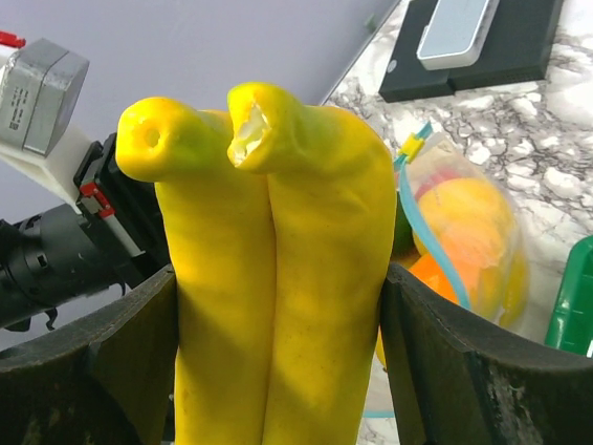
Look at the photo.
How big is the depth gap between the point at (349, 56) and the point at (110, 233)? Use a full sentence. The point at (349, 56) is more remote from the camera than the point at (110, 233) by 19.5 in.
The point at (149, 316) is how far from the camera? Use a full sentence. The depth of the point at (149, 316) is 4.0 in.
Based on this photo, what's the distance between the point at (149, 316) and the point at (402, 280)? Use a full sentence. The vector from the point at (149, 316) to the point at (402, 280) has a length of 2.7 in.
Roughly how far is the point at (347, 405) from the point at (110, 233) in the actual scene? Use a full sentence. Between the point at (347, 405) and the point at (110, 233), the distance is 6.0 in.
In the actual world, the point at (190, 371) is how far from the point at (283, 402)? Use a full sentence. The 3D distance between the point at (190, 371) and the point at (283, 402) comes to 1.2 in.
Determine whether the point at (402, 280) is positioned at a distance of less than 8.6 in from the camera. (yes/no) yes
